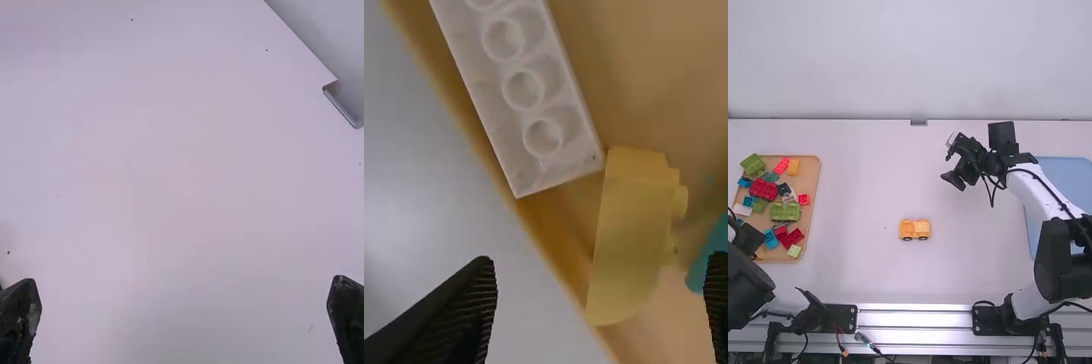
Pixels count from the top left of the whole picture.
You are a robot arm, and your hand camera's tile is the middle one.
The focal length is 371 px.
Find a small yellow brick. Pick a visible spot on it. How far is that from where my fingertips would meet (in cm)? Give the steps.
Where the fingertips would meet: at (601, 274), depth ≈ 9.5 cm
Small yellow brick: at (631, 233), depth ≈ 10.7 cm
Ahead = object depth - fingertip depth = 10.7 - 9.5 = 1.2 cm
Right of the fingertips ≈ 0.9 cm
Down from the fingertips ≈ -0.8 cm
Total distance = sqrt(ahead^2 + right^2 + down^2) = sqrt(1.2^2 + 0.9^2 + (-0.8)^2) = 1.7 cm
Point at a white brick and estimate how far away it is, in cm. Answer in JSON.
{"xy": [499, 37], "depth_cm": 11.5}
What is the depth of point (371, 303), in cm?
15.2
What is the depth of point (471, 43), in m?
0.115
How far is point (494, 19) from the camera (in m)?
0.112
